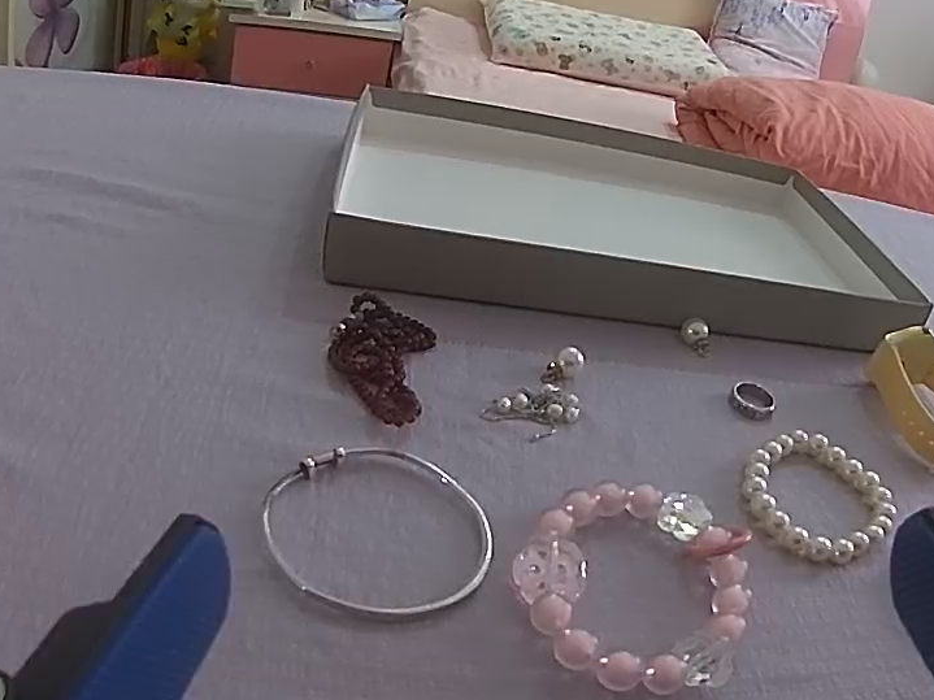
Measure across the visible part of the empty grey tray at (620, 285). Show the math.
Real span: about 33.5 cm
Opposite edges: (334, 182), (886, 255)
Span in the image = sqrt((886 - 334)^2 + (255 - 182)^2) = 557 px
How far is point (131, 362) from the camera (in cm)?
27.5
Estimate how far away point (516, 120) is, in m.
0.549
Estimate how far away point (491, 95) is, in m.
1.702
